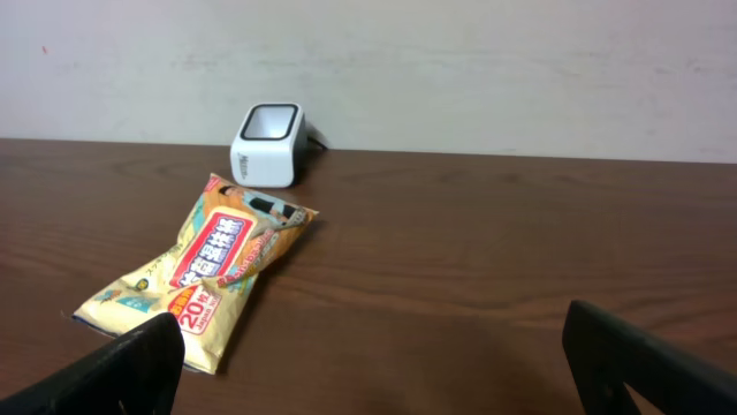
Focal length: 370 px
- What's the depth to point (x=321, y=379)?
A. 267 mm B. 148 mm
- A.
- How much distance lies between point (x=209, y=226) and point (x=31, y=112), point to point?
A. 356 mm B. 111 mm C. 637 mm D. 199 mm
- C.
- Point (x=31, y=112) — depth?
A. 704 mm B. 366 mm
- A.
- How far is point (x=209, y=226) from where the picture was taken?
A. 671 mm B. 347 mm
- B.
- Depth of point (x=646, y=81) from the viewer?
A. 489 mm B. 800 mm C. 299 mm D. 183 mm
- A.
